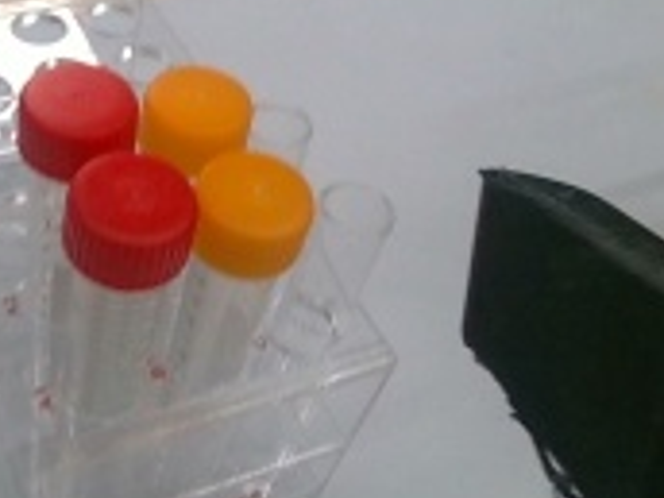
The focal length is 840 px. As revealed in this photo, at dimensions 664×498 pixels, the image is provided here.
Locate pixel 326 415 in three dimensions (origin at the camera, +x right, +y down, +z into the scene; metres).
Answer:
(-0.002, 0.037, 0.194)

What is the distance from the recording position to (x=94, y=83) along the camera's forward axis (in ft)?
0.46

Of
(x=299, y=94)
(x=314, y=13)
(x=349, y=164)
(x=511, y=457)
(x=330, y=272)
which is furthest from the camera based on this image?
(x=314, y=13)

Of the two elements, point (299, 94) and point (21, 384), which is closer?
point (21, 384)

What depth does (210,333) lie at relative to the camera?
16.1 centimetres

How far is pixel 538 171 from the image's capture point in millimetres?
364

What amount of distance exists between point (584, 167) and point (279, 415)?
230mm

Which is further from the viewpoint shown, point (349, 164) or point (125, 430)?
point (349, 164)

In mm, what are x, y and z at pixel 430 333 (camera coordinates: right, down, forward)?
(30, 28, 291)

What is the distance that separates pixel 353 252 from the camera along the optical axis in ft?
0.57

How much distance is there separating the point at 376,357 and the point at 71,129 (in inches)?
3.43

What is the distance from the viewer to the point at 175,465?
17.7cm

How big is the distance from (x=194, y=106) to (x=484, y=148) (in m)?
0.23

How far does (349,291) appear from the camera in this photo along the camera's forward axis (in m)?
0.19

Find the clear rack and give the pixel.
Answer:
(171, 469)

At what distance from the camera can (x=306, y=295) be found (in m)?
0.19

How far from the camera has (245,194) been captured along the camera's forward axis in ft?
0.46

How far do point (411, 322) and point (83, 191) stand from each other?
0.18 m
